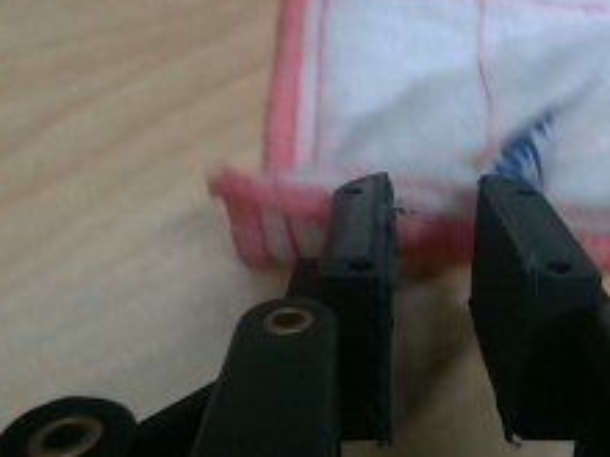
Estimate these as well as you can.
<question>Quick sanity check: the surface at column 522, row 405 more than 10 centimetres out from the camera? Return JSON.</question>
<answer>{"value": false}</answer>
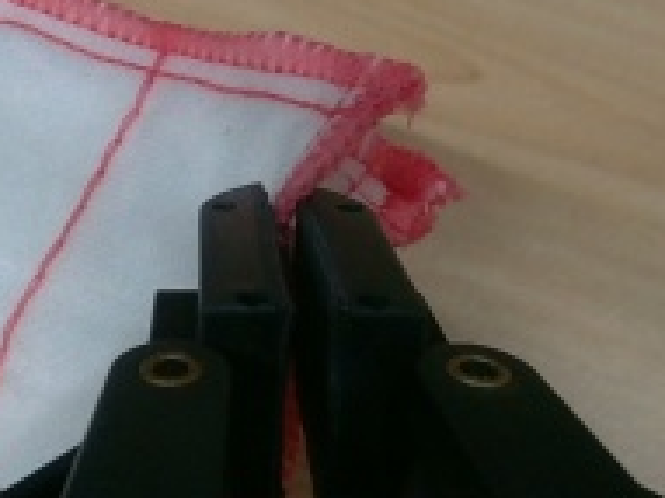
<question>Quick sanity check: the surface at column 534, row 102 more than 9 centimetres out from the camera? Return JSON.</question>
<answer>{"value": true}</answer>
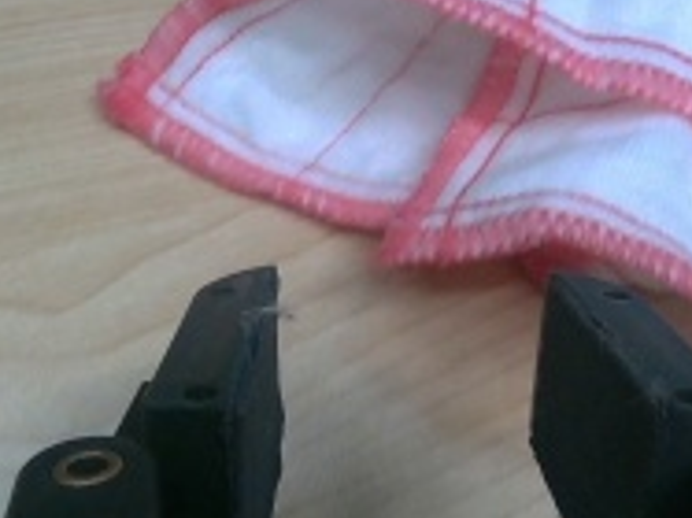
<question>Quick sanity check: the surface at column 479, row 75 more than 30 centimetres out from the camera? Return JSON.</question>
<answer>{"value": false}</answer>
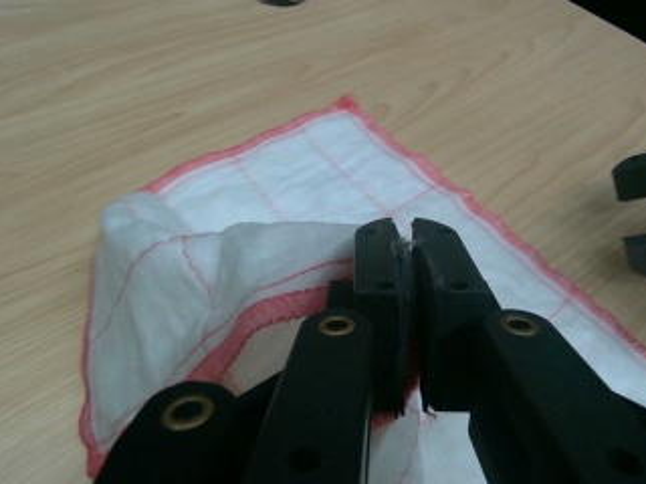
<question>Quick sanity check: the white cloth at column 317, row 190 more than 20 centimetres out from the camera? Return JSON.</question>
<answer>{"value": true}</answer>
